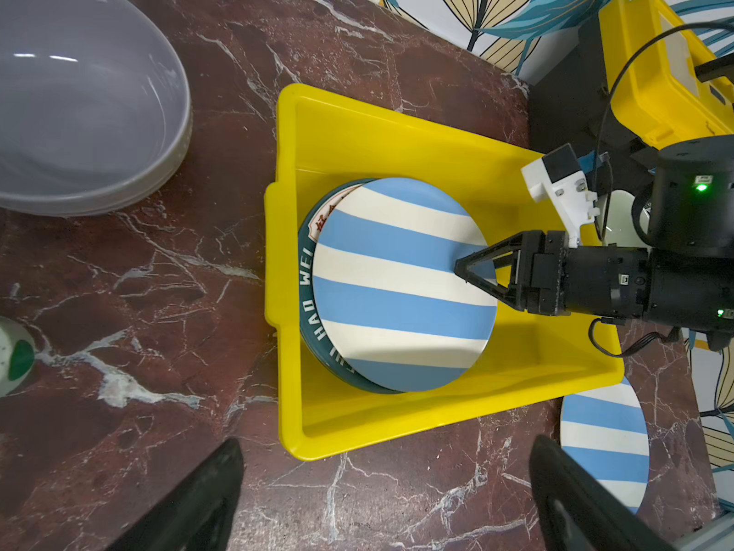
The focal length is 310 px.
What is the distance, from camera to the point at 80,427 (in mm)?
229

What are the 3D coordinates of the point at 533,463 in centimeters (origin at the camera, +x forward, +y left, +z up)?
(8.9, -5.0, -5.2)

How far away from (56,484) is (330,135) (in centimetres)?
30.3

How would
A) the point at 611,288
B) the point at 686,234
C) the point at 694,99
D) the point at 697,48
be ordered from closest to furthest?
1. the point at 686,234
2. the point at 611,288
3. the point at 694,99
4. the point at 697,48

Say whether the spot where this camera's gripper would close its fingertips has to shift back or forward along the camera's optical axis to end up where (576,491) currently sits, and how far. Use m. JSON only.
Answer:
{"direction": "back", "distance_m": 0.025}

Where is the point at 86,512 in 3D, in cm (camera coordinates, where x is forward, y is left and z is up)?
(22.1, 18.8, -14.9)

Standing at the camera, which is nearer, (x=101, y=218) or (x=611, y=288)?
(x=611, y=288)

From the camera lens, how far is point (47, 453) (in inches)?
8.67

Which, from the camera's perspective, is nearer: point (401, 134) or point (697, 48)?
point (401, 134)

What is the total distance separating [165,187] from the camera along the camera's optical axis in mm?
280

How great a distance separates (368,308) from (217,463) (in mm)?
208

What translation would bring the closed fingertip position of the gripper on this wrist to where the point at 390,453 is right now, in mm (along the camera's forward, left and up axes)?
(213, -19, -115)

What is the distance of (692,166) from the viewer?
0.175 meters

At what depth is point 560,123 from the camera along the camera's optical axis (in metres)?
0.436

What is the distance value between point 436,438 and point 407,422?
0.139m

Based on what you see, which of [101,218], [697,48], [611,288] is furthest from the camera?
[697,48]

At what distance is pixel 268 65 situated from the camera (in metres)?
0.339

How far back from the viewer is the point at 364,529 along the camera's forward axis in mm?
284

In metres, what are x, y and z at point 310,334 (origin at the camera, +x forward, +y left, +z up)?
(0.265, 0.046, -0.046)

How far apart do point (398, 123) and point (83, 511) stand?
350 millimetres

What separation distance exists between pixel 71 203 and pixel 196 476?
204mm

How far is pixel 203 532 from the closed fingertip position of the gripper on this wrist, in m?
0.049

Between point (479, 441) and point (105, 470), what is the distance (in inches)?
13.33

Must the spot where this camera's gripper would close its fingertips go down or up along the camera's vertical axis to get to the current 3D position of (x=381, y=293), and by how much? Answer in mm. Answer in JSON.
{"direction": "up", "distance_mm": 35}

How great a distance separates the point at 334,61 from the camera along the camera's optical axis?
1.225 feet

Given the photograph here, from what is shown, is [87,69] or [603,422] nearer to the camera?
[87,69]

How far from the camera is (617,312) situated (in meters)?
0.234
